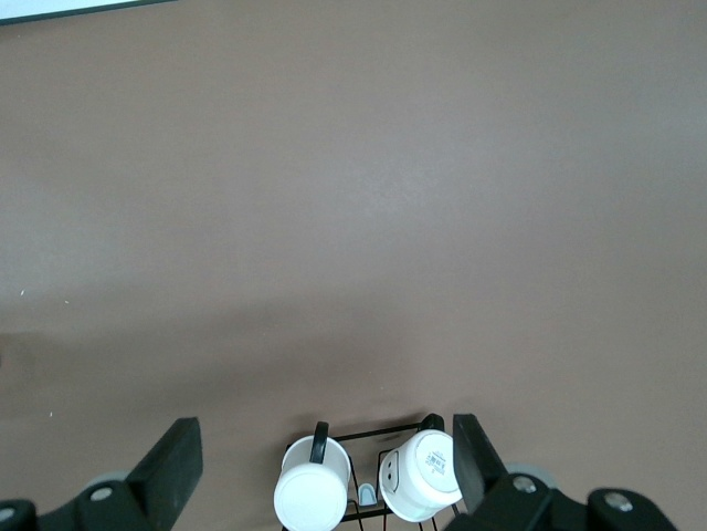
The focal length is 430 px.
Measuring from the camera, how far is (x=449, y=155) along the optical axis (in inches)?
24.19

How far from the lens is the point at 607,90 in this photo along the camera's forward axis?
61.1 centimetres

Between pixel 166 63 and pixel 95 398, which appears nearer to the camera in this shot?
pixel 166 63

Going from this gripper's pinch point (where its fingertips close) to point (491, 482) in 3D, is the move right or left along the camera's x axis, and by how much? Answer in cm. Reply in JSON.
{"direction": "right", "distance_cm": 4.6}

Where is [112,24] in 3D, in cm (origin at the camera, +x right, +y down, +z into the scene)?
(-33.8, -33.5, 58.6)

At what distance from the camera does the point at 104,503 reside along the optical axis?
0.099m

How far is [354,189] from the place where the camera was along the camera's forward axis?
2.019ft

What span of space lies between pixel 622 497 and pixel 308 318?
552 millimetres

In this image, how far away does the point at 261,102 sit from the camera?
1.971ft

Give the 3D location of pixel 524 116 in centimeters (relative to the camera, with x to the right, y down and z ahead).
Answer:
(24.2, -21.7, 61.2)

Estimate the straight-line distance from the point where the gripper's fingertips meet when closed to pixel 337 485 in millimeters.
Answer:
408

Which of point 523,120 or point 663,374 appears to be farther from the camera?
point 663,374

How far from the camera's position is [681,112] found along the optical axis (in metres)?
0.617

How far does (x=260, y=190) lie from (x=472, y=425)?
531 millimetres

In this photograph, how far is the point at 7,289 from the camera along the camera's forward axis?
0.615 meters

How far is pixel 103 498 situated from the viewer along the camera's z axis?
0.333ft

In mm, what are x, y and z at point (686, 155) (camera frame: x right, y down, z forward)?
(486, -164, 623)

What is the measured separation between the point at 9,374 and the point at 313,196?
20.50 inches

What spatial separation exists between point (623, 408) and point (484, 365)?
23.2 cm

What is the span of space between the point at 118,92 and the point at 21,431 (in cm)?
52.1

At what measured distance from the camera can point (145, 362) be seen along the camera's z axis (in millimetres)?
630

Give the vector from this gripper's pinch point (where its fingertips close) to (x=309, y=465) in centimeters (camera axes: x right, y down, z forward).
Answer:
(-4.6, 18.3, 35.8)

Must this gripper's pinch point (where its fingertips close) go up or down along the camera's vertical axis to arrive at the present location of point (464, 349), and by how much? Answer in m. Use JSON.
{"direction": "down", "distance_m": 0.063}

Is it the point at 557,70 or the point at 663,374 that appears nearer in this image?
the point at 557,70

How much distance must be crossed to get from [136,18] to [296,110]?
25.3cm
